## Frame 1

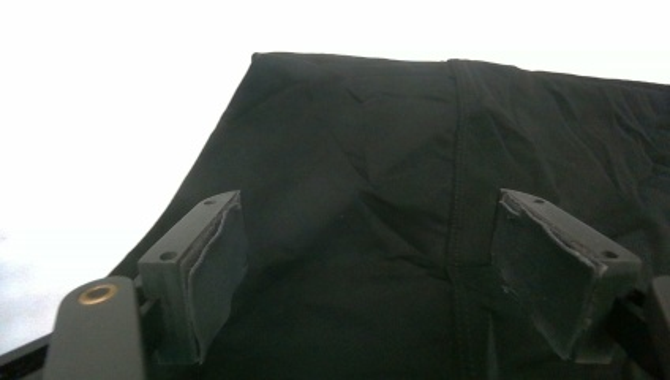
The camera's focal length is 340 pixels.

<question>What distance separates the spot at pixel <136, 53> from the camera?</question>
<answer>Its depth is about 173 millimetres.</answer>
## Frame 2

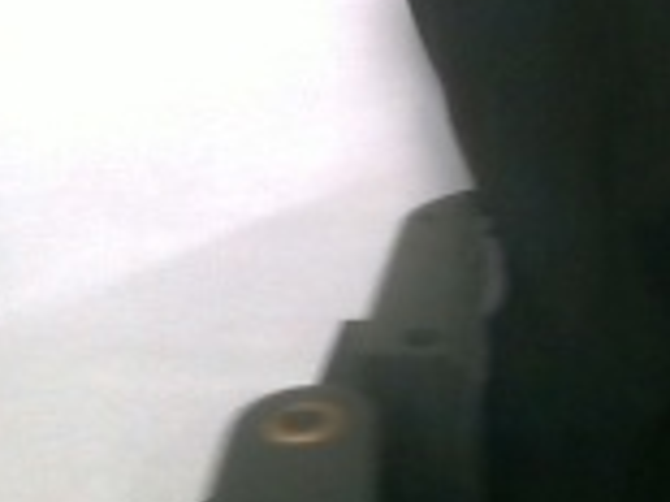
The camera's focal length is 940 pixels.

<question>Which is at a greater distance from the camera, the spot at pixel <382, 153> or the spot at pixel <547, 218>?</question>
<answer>The spot at pixel <382, 153> is farther.</answer>
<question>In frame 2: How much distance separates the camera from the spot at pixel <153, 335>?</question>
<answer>The spot at pixel <153, 335> sits about 111 millimetres away.</answer>
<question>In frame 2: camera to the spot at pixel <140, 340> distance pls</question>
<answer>Roughly 111 millimetres.</answer>
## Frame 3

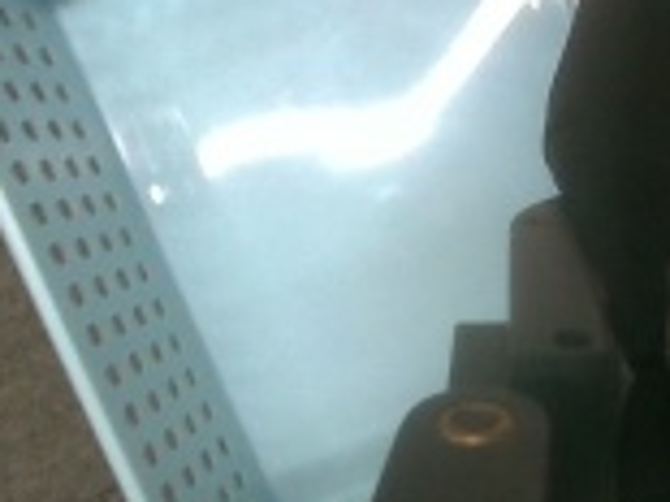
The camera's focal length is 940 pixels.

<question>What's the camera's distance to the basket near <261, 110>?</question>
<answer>Looks like 384 millimetres.</answer>
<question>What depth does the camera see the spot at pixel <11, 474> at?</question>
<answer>I'd estimate 1159 millimetres.</answer>
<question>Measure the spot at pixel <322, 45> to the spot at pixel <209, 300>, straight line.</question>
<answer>Approximately 112 millimetres.</answer>
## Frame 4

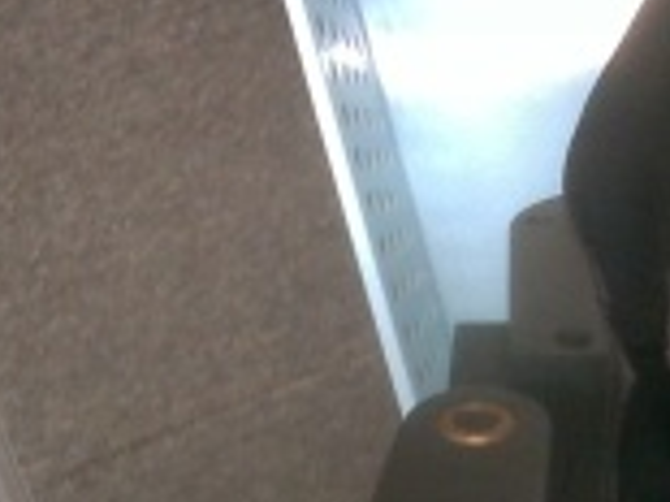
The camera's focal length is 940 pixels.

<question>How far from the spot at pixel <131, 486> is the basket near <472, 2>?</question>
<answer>It comes to 879 millimetres.</answer>
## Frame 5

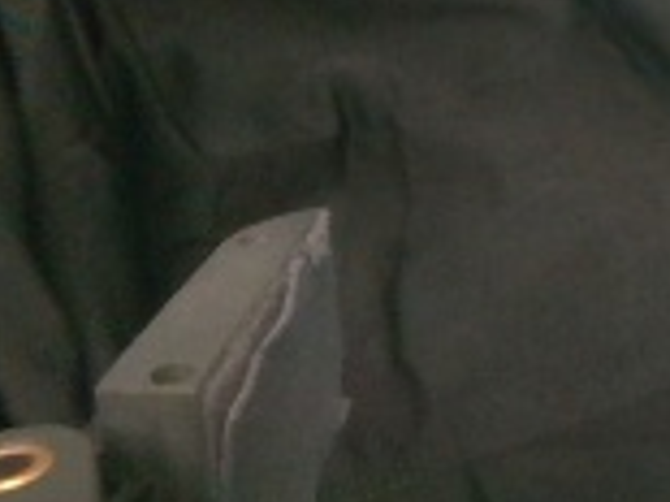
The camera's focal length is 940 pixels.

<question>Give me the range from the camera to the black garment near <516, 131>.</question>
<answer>Somewhere near 191 millimetres.</answer>
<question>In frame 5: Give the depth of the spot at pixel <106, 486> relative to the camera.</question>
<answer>Its depth is about 73 millimetres.</answer>
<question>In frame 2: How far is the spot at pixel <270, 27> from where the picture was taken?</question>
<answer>Close to 123 millimetres.</answer>
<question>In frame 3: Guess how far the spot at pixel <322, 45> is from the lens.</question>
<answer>Approximately 376 millimetres.</answer>
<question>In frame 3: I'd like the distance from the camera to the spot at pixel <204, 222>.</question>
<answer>It's 394 millimetres away.</answer>
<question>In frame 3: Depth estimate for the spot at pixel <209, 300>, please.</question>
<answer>Estimated at 398 millimetres.</answer>
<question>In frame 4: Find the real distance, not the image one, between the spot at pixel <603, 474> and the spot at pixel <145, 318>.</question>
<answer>Straight line: 1042 millimetres.</answer>
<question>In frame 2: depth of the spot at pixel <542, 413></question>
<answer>88 millimetres from the camera.</answer>
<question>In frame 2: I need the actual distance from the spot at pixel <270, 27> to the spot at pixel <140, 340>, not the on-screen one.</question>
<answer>Just about 42 millimetres.</answer>
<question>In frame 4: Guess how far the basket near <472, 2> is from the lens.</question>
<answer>Around 362 millimetres.</answer>
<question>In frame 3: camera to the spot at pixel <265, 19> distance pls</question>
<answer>379 millimetres, roughly.</answer>
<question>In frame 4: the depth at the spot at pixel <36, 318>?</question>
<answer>1118 millimetres, roughly.</answer>
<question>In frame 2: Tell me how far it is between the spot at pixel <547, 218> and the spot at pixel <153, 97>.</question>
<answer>~53 millimetres</answer>
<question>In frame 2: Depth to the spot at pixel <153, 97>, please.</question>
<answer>About 120 millimetres.</answer>
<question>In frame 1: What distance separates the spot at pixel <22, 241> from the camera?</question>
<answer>The camera is 126 millimetres from the spot at pixel <22, 241>.</answer>
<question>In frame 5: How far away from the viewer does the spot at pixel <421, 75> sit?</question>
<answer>Around 192 millimetres.</answer>
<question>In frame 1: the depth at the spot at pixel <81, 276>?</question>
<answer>The depth is 124 millimetres.</answer>
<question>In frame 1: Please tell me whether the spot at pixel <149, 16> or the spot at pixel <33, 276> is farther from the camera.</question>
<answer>The spot at pixel <149, 16> is the more distant one.</answer>
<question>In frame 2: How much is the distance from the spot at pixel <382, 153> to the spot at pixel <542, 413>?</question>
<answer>40 millimetres</answer>
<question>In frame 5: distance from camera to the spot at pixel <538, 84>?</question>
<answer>The camera is 191 millimetres from the spot at pixel <538, 84>.</answer>
